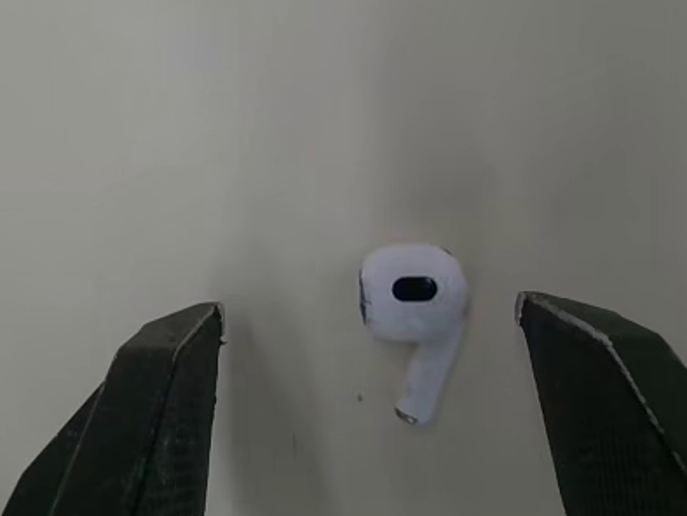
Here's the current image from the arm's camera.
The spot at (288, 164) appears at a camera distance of ten centimetres.
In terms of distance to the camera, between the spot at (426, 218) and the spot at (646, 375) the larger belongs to the spot at (426, 218).
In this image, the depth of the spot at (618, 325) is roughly eight centimetres.
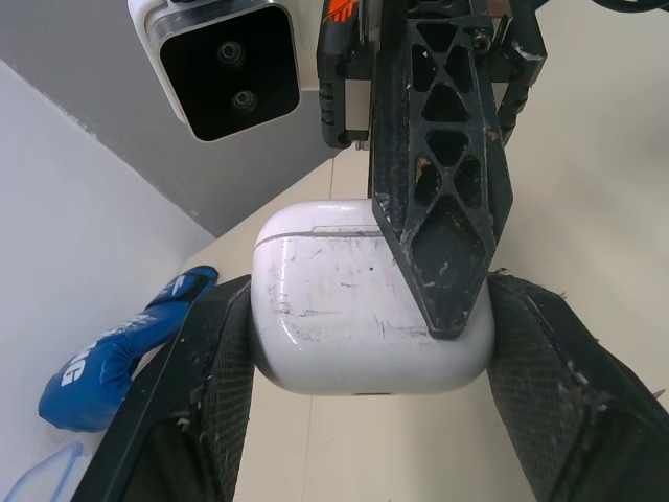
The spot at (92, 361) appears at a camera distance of forty-two centimetres.
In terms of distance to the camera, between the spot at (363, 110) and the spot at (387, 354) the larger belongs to the spot at (363, 110).
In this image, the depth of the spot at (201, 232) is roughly eighty-five centimetres.
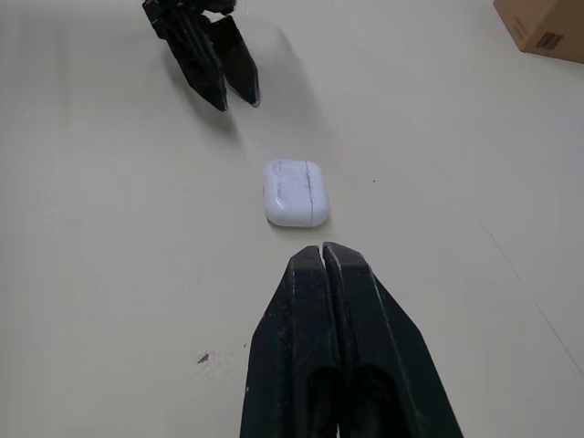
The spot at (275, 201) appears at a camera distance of twenty-four centimetres.
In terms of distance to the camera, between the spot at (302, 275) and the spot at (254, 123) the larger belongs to the spot at (254, 123).
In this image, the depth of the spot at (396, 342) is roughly six centimetres.
